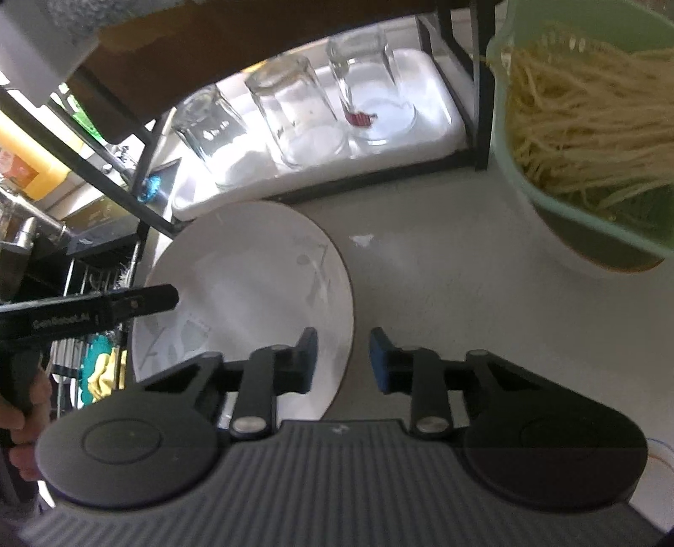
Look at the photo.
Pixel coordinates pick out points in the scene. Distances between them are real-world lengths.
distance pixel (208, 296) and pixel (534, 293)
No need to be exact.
21 cm
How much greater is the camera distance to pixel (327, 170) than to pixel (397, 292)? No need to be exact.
Close to 4 cm.
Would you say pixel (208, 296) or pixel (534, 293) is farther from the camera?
Pixel (208, 296) lies farther out.
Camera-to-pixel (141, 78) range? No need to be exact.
18 cm from the camera.
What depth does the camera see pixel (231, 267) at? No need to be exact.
Pixel (231, 267) sits about 19 cm away.
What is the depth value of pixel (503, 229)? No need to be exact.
19 cm from the camera.
